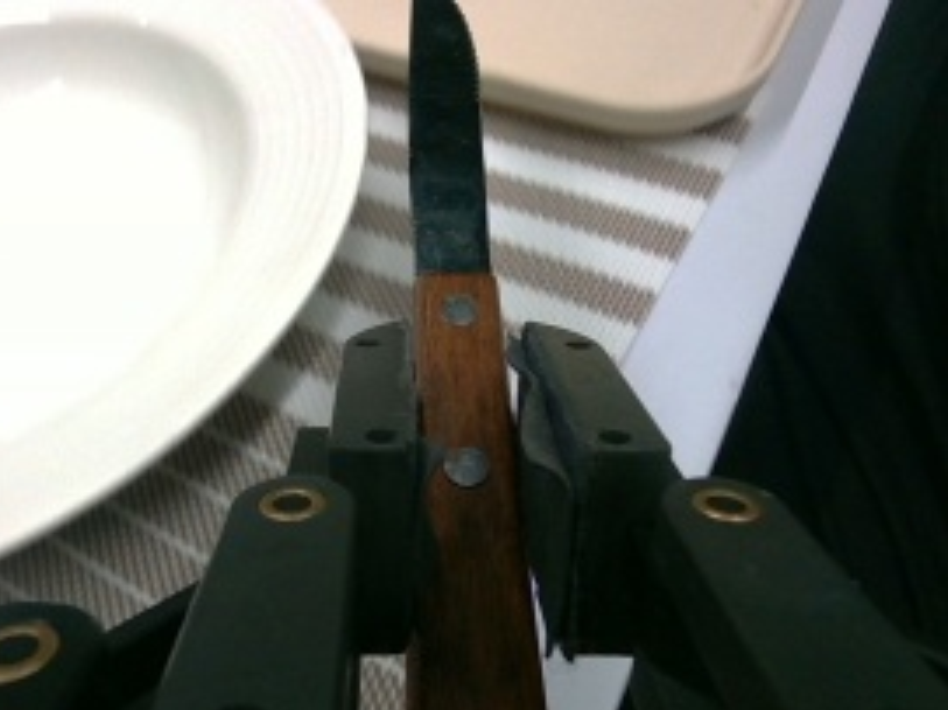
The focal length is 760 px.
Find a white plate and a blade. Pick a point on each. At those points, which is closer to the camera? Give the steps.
White plate: pixel (15, 194), depth ≈ 21.8 cm
Blade: pixel (449, 201), depth ≈ 13.1 cm
Comparison: 13.1 < 21.8
Answer: blade
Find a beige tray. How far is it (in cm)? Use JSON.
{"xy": [620, 64], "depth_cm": 22.3}
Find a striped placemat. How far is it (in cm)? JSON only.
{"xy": [599, 197], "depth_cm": 20.1}
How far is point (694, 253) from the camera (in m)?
0.188
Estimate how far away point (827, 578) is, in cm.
6.5
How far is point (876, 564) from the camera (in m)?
0.155
